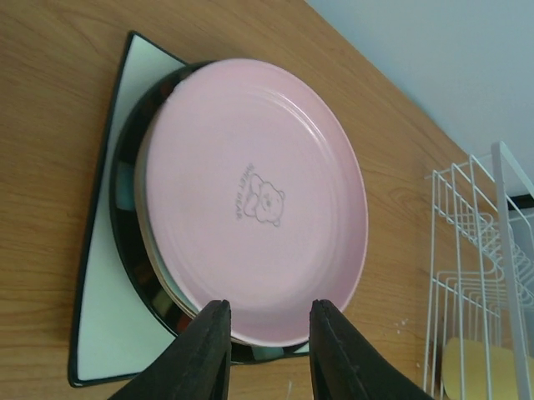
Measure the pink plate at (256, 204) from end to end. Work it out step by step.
Real span: about 19.1 cm
Edge pixels: (210, 64), (302, 341)
Span in pixels = sqrt((302 - 210)^2 + (341 - 64)^2) = 292 px
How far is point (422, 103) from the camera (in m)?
0.580
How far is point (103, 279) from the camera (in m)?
0.179
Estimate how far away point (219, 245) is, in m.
0.216
